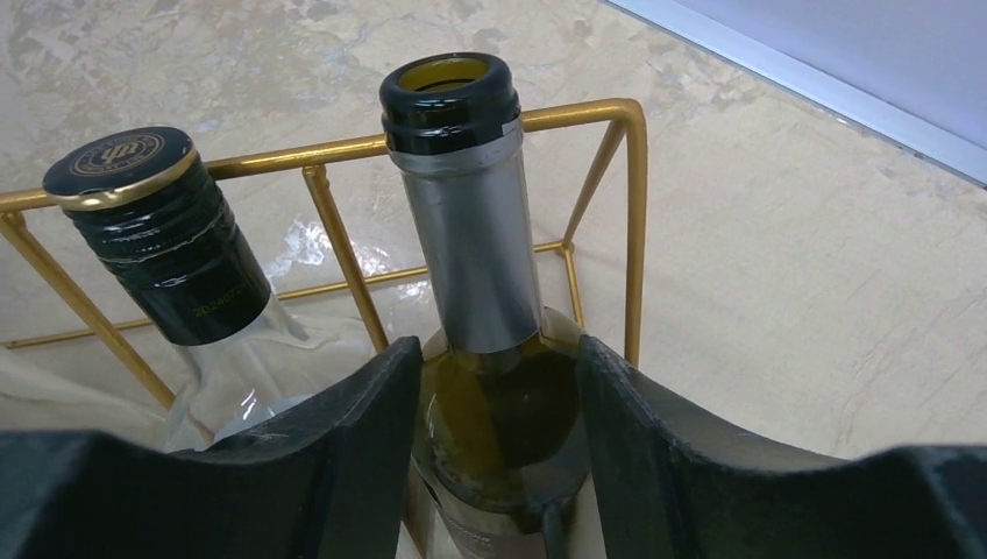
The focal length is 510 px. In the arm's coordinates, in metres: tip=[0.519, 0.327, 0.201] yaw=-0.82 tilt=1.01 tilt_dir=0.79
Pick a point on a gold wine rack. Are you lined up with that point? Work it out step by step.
Gold wine rack: pixel (618, 111)
Going straight down, the gripper lands at: (496, 375)
Error right in the picture ~ 0.032 m
Error up in the picture ~ 0.066 m
Picture right, in the arm's axes = (cos(yaw), sin(yaw)) = (cos(-0.82), sin(-0.82)) = (0.682, -0.731)
Picture up, in the arm's axes = (-sin(yaw), cos(yaw)) = (0.731, 0.682)
Move = error right * picture right + error up * picture up = 0.032 * (0.682, -0.731) + 0.066 * (0.731, 0.682) = (0.070, 0.022) m
Goal = tip + move = (0.519, 0.327) + (0.070, 0.022) = (0.589, 0.349) m
Distance to move = sqrt(0.070**2 + 0.022**2) = 0.073 m
Lined up (within 0.02 m)? 0.073 >= 0.02, so no
